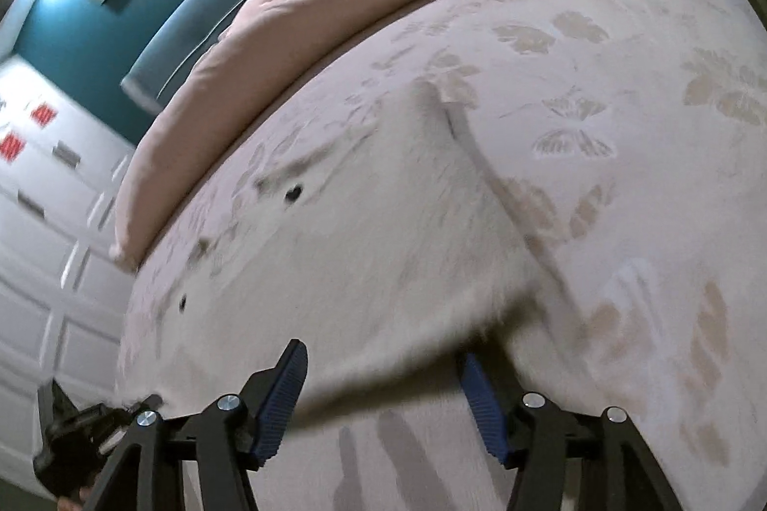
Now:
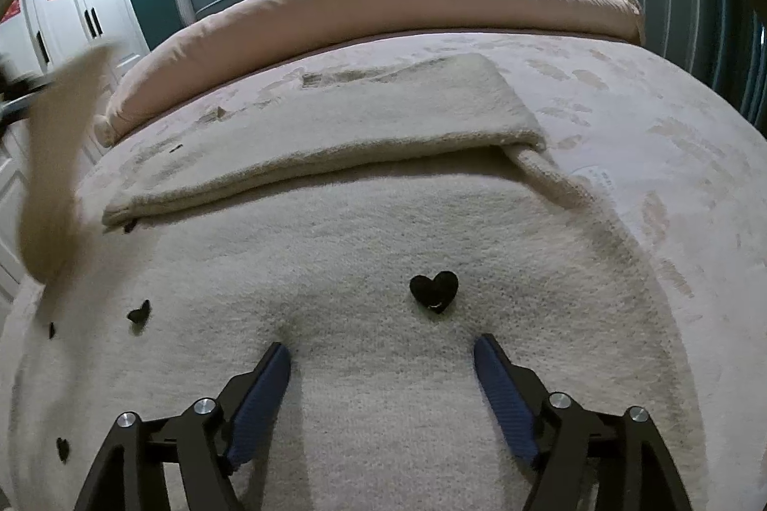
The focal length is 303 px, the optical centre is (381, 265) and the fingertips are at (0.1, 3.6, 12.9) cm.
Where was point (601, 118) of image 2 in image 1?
[624, 111]
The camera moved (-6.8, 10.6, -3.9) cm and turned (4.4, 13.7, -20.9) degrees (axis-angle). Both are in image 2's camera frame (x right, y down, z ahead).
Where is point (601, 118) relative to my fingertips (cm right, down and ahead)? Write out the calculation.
In image 1: (624, 111)
Lens distortion: too large to triangulate
Depth by eye ~ 19.2 cm
Right of the camera ~ 19.7 cm
Down from the camera ~ -13.2 cm
From the fingertips = (right, down, depth) - fingertips = (19.7, -13.2, 19.2) - (0.1, 3.6, 12.9) = (19.6, -16.8, 6.3) cm
Between the fingers? no
